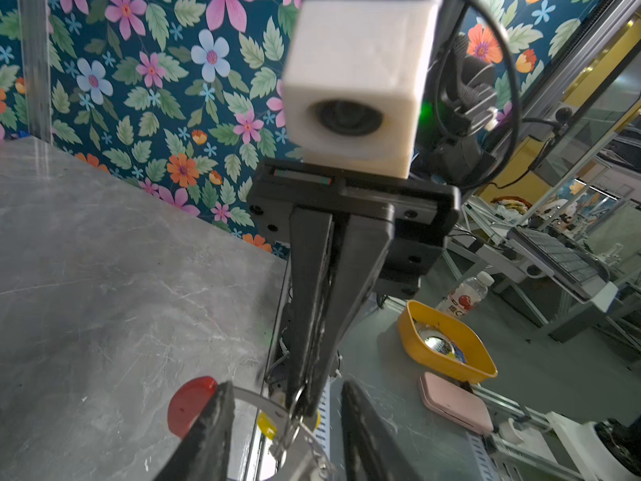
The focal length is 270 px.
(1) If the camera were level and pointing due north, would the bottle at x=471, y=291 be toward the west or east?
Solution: east
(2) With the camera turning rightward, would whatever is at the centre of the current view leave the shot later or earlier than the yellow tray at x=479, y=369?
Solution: earlier
